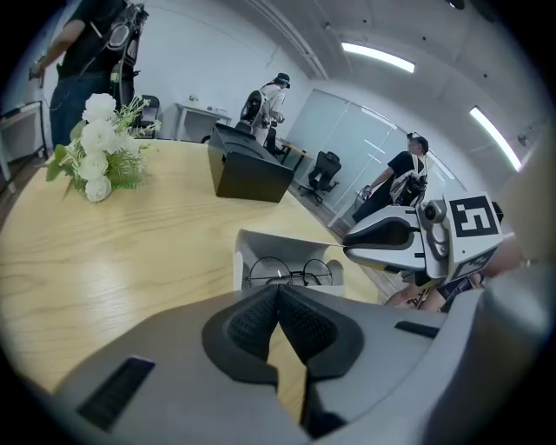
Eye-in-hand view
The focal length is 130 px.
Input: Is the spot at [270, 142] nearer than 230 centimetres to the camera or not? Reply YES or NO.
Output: NO
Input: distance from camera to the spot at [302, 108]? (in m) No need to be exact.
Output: ~2.94 metres
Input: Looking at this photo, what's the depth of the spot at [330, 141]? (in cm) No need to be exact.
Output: ~278 centimetres
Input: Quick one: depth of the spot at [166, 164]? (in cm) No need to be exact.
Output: ~21 centimetres
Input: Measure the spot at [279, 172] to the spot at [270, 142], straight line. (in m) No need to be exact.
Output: ~3.33 metres
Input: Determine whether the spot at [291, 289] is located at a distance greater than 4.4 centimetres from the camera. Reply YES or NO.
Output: YES
